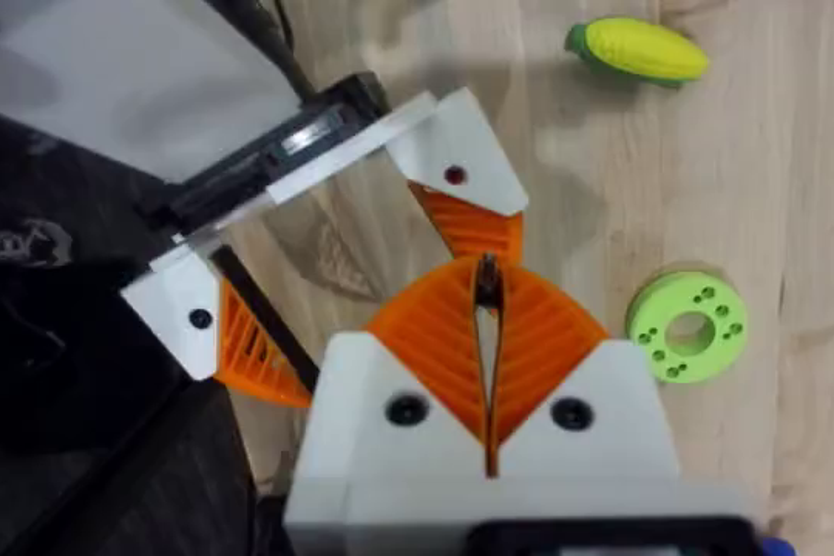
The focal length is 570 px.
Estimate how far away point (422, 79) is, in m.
0.385
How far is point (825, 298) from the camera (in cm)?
43.5
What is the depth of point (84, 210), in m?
1.096
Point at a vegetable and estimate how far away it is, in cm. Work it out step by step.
Location: (638, 50)
Endpoints: (569, 29), (706, 67)
Span in pixels = √((706 − 569)² + (67 − 29)²) = 142 px
Actual span ≈ 9.1 cm
Distance from the camera = focal length × actual span ÷ span in pixels = 570 × 9.1 ÷ 142 = 36.5 cm
